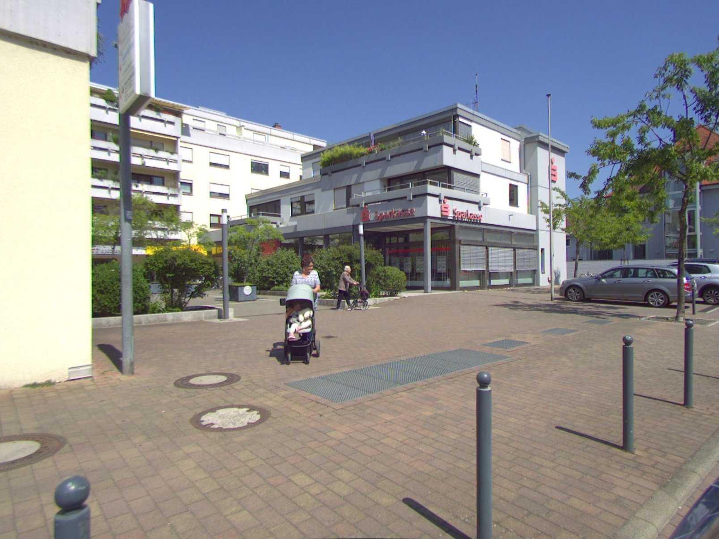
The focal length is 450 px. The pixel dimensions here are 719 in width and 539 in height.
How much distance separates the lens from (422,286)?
941 inches

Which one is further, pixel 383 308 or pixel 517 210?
pixel 517 210

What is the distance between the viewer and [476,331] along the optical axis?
384 inches

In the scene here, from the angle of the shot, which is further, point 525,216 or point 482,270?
point 525,216

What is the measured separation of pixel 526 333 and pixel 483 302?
667 centimetres

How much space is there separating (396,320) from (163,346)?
564cm

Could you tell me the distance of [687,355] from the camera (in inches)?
291

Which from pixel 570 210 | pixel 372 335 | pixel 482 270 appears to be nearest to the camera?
pixel 372 335

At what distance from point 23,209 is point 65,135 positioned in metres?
0.99

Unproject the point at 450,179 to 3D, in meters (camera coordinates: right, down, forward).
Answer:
(4.73, -4.45, 22.87)

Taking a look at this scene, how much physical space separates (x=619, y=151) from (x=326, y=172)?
764 inches

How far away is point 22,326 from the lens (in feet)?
17.0

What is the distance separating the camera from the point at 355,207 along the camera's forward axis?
24.2 meters

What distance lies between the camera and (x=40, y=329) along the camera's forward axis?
17.4 feet

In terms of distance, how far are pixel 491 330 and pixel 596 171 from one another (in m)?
6.12

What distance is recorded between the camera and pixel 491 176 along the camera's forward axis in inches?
1003

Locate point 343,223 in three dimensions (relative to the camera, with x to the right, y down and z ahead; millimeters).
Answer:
(-857, -2454, 24843)

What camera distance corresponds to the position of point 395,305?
1649cm

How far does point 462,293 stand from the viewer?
66.5 ft

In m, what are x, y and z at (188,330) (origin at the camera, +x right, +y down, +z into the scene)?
(-3.84, 1.32, 10.12)

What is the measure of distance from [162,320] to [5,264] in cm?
712

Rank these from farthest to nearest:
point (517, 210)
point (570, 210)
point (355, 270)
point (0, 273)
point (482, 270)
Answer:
1. point (517, 210)
2. point (482, 270)
3. point (570, 210)
4. point (355, 270)
5. point (0, 273)
